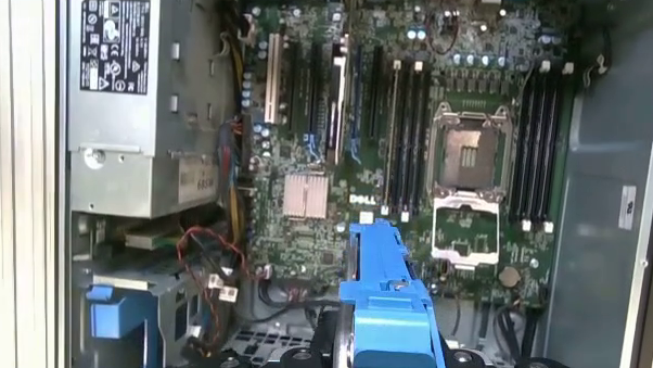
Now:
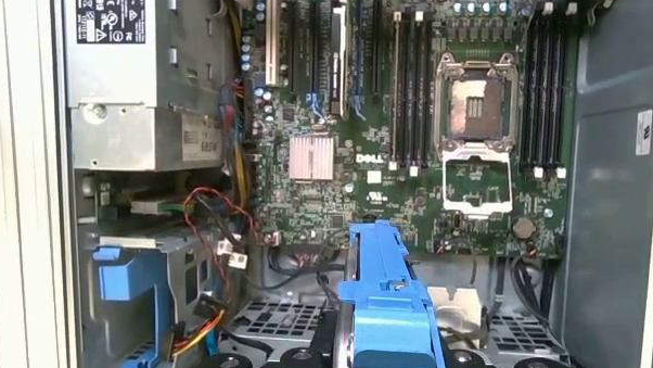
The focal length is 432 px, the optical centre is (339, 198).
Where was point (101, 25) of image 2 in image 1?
[104, 74]
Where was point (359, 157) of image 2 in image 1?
[352, 198]
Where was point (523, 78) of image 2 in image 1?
[517, 132]
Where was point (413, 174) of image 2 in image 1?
[404, 219]
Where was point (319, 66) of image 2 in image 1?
[318, 107]
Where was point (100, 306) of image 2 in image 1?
[90, 341]
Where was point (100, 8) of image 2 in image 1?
[104, 57]
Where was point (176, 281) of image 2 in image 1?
[166, 321]
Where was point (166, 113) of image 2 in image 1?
[164, 161]
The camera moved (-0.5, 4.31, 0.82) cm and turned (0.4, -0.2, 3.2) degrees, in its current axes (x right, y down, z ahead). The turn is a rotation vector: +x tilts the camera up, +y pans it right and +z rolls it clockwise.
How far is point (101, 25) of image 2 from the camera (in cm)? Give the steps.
Same point in image 1: (104, 74)
Lens distortion: small
Corrected for the turn = (104, 74) rotated by (-0.4, 0.2, -3.2) degrees = (100, 91)
Parallax in y = 91 − 25 = 66 px
Pixels from centre = 91 − 198 = -107 px
Depth = (focal length × move down − pixels from centre × move ahead) / parallax = (432 × 4.31 − (-107) × 0.82) / 66 = (1861.92 − (-87.74)) / 66 = 1949.66 / 66 = 29.5 cm
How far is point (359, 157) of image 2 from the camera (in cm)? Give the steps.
Same point in image 1: (352, 198)
Lens distortion: small
Corrected for the turn = (352, 198) rotated by (-0.4, 0.2, -3.2) degrees = (354, 200)
Parallax in y = 200 − 157 = 43 px
Pixels from centre = 200 − 198 = 2 px
Depth = (focal length × move down − pixels from centre × move ahead) / parallax = (432 × 4.31 − 2 × 0.82) / 43 = (1861.92 − 1.64) / 43 = 1860.28 / 43 = 43.3 cm
